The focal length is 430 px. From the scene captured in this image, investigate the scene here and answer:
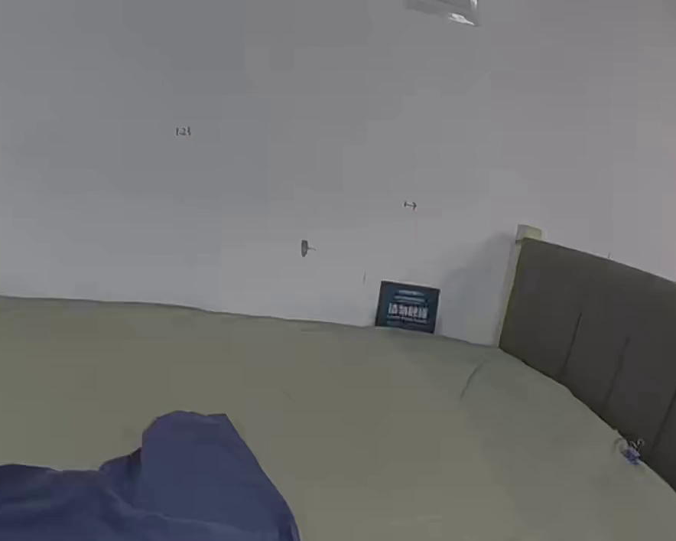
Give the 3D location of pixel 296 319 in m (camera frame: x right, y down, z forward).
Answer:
(-0.112, 0.132, 1.179)

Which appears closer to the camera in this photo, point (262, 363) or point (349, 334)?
point (262, 363)

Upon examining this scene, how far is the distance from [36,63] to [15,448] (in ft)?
3.607

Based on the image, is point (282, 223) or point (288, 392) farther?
point (282, 223)

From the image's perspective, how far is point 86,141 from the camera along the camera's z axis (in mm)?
1013

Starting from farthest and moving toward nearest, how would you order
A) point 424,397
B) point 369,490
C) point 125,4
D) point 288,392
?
point 125,4 > point 424,397 > point 288,392 > point 369,490

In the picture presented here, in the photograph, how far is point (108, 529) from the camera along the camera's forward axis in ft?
0.861

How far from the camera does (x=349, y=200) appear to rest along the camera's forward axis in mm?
1162

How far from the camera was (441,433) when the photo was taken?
61.1 centimetres

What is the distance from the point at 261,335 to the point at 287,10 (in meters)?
0.851

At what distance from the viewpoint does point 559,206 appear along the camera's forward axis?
1.257 metres

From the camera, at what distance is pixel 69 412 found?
46.5 centimetres

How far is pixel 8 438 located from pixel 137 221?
78.5 cm

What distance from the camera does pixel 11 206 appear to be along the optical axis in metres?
0.990

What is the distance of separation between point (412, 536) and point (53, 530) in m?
0.339

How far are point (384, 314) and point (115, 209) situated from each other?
0.787 m

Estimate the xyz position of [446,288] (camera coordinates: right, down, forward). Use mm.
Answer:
(312, 42, 1243)

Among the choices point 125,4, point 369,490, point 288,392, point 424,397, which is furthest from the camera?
point 125,4

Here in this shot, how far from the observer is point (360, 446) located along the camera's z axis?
1.770 ft

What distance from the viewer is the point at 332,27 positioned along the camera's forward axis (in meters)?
1.082

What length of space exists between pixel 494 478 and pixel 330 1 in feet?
3.735

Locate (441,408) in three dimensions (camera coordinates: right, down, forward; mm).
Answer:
(182, 218, 703)

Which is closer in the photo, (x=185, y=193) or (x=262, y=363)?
(x=262, y=363)
